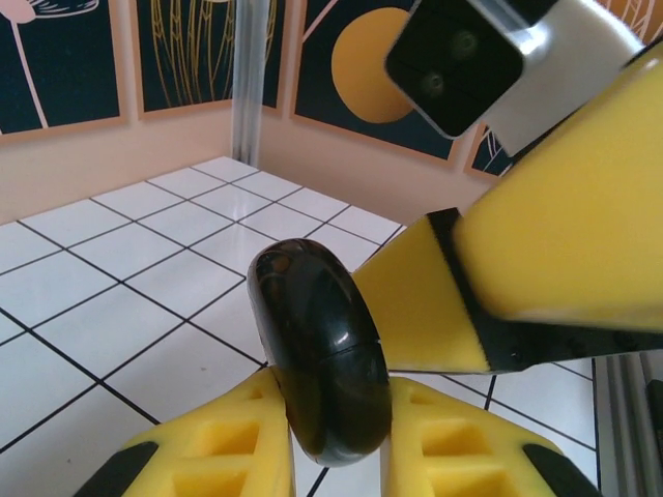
(1) Depth reading at the spot at [117, 422] (centimetres)?
Solution: Its depth is about 32 centimeters.
(2) Which has the larger distance to the camera, the spot at [250, 225] or the spot at [478, 65]?
Solution: The spot at [250, 225], it's more distant.
(3) How far away does the spot at [92, 118] sit from the point where this was shot (centimetres)?
Solution: Estimated at 57 centimeters.
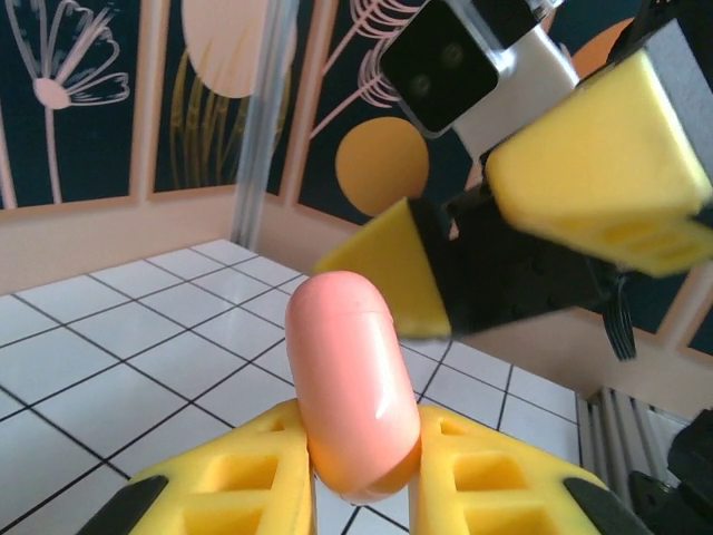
(4) Depth reading at the spot at [643, 483] (centimetres)?
Solution: Its depth is about 50 centimeters.
(5) Which has the larger distance to the camera, the spot at [365, 370] or the spot at [411, 256]?
Solution: The spot at [411, 256], it's more distant.
(6) How far away does the spot at [526, 20] sit from the point where this was shot (centimetres)?
Solution: Estimated at 16 centimeters.
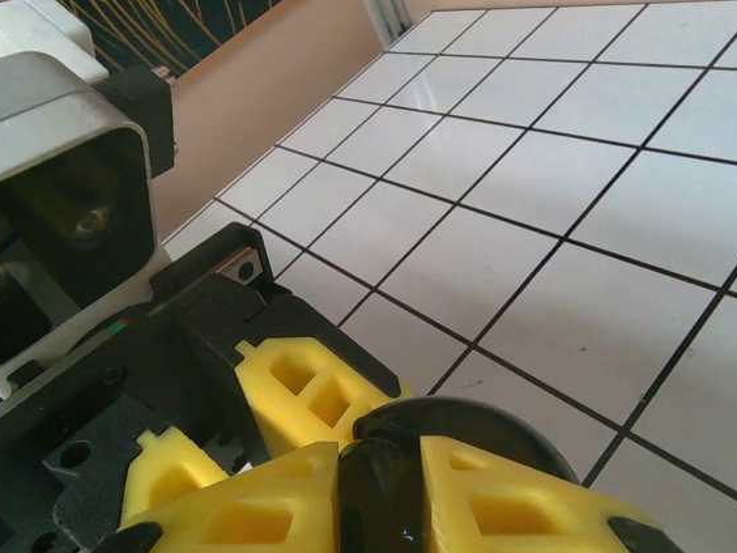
(7) Depth reading at the spot at [718, 315] (centimetres)?
Solution: Its depth is about 27 centimeters.
(8) Which has the larger distance to the camera, the spot at [213, 324] or the spot at [498, 300]?
Solution: The spot at [498, 300], it's more distant.
(9) How far away does the spot at [118, 20] sit from the point where this was shot (centimetres)?
Solution: Estimated at 56 centimeters.
